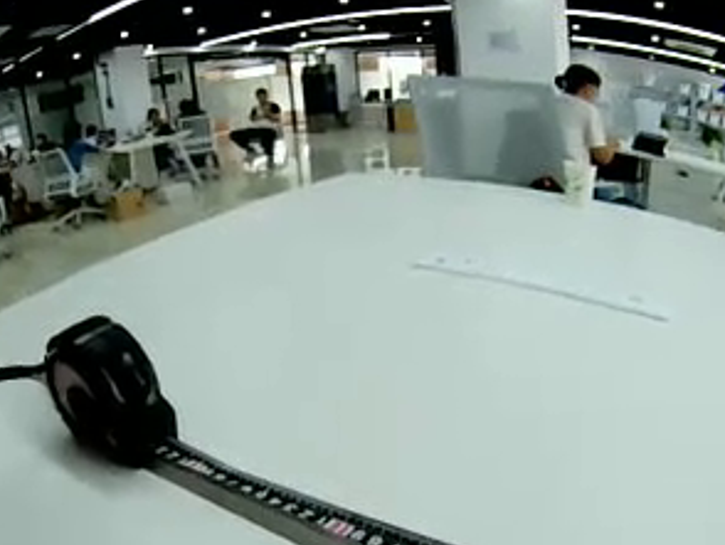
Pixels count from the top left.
> What depth would a depth sensor at the camera report for pixel [20, 511]?
The camera is separated from pixel [20, 511] by 0.239 meters.
> If I'm looking through this camera, how far away is the blade near [353, 524]?
The estimated depth of the blade near [353, 524] from the camera is 0.229 meters.
> In this picture, how far from the camera is pixel [499, 432]?
From where the picture was taken, pixel [499, 432] is about 0.310 meters away.
> Distance of pixel [346, 65] from camera < 9 meters?
yes
> From this vantage point, how far off is pixel [491, 127]?
The estimated depth of pixel [491, 127] from the camera is 1.317 meters.
